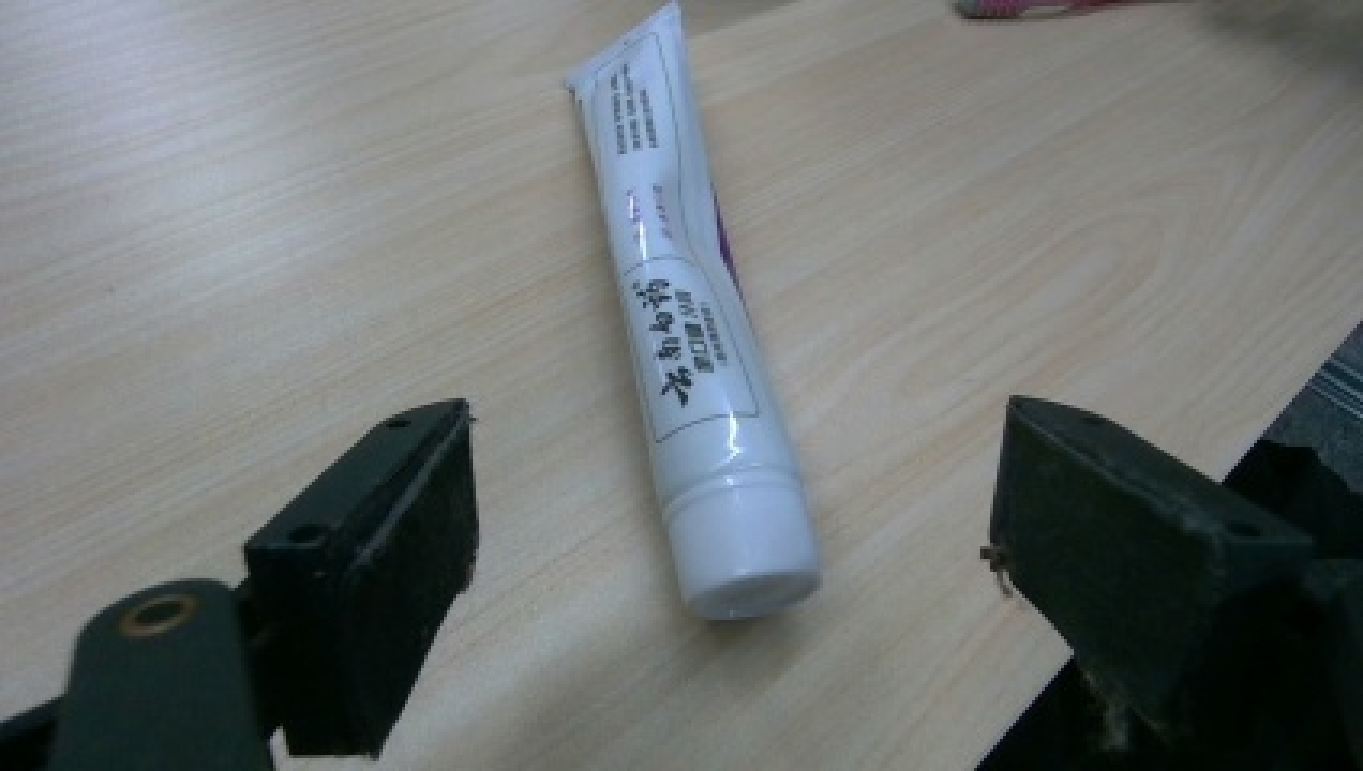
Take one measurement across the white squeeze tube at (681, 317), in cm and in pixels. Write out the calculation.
Physical size ≈ 2.8 cm
Edges: (629, 331), (741, 303)
Apparent size = √((741 − 629)² + (331 − 303)²) = 115 px
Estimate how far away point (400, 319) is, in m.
0.179
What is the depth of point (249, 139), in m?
0.214
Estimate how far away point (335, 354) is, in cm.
17.1
